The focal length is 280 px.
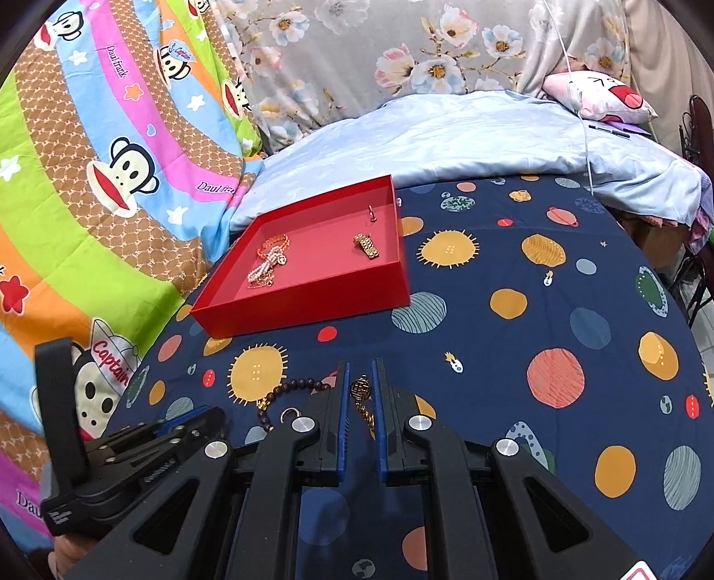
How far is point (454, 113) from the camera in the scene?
0.787 meters

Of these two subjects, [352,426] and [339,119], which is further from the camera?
[339,119]

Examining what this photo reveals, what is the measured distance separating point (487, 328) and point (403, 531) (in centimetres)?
16.3

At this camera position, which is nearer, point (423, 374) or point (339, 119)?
point (423, 374)

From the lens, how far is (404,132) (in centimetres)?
69.6

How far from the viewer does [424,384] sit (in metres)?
0.193

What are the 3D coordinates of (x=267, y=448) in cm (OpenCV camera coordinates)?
(-2.3, 4.1, 6.3)

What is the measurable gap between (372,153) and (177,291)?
50.2 centimetres

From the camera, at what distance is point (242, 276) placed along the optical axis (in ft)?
1.293

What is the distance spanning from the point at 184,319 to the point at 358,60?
3.710 feet

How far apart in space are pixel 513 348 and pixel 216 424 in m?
0.243

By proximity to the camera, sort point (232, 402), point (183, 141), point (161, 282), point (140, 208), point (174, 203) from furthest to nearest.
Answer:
point (183, 141) → point (174, 203) → point (140, 208) → point (161, 282) → point (232, 402)

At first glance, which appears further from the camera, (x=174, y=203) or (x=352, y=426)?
(x=174, y=203)

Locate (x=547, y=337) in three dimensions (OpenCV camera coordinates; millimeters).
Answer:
(148, 36, 182)

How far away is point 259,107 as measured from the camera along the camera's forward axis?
38.89 inches

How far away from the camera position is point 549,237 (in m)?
0.264

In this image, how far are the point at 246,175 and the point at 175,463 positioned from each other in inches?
30.95

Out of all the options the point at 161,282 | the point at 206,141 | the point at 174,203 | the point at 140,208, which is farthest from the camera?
the point at 206,141

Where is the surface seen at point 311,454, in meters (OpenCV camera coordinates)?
(-0.012, 0.044, 0.066)

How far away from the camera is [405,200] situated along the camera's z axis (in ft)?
1.389

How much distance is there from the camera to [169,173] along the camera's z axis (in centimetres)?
57.0

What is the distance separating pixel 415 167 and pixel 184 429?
478 millimetres

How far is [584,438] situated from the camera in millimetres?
116
